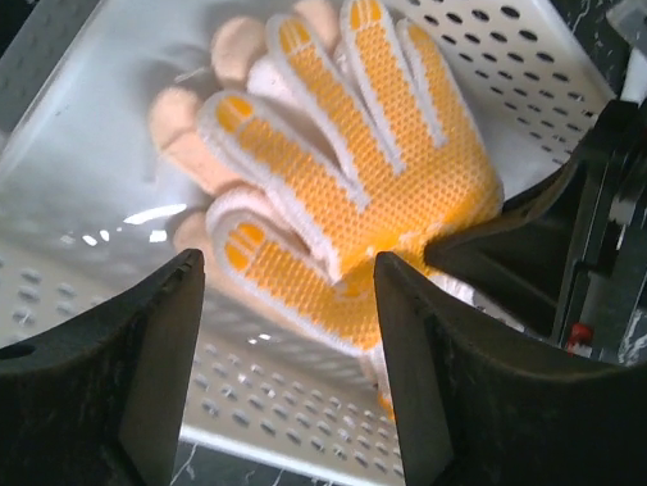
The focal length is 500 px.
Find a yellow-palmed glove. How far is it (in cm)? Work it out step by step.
Location: (393, 173)
Edge pixels: (234, 281), (440, 54)
Span in pixels = sqrt((440 - 234)^2 + (281 - 54)^2) = 307 px
Actual span: about 14.4 cm
Depth = focal length * actual span / span in pixels = 500 * 14.4 / 307 = 23.5 cm
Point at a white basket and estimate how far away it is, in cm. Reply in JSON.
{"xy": [49, 162], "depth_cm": 20.9}
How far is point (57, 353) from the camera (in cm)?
7.2
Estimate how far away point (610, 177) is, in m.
0.178
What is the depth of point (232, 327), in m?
0.268
